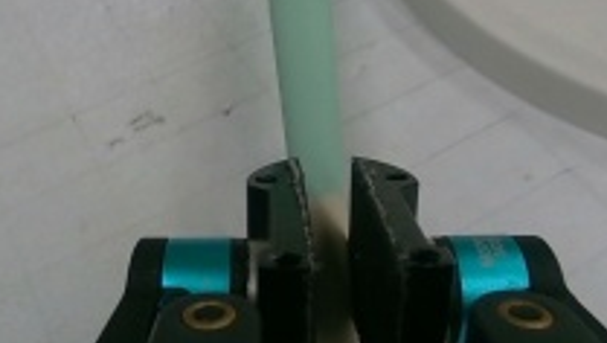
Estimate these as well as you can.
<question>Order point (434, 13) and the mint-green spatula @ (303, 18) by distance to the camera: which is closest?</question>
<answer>the mint-green spatula @ (303, 18)</answer>
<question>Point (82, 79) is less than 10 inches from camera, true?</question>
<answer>yes</answer>
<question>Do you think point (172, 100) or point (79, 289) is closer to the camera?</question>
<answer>point (79, 289)</answer>
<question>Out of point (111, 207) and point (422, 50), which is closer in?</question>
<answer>point (111, 207)</answer>
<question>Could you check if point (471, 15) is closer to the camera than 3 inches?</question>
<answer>no</answer>
